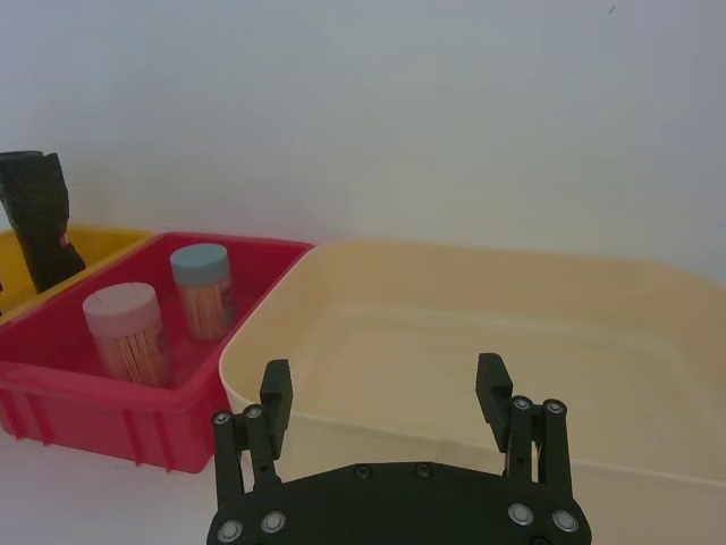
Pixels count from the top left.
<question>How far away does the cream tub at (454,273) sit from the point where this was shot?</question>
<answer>43.9 cm</answer>
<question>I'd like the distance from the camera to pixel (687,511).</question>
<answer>18.9 cm</answer>
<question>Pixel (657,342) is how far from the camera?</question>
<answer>40.7 cm</answer>
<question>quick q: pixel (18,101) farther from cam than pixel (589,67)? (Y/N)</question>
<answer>Y</answer>
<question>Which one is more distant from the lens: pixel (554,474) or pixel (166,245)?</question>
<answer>pixel (166,245)</answer>
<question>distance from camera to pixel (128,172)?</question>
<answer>48.8 cm</answer>
